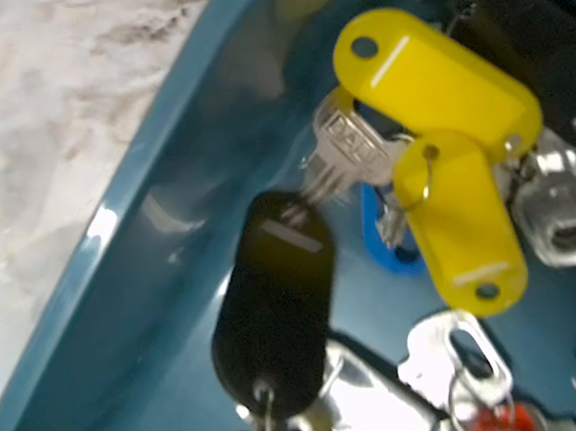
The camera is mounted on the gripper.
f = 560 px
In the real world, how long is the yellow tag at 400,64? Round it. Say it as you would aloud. Five centimetres.
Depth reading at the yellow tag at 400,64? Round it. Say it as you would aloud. Twelve centimetres.
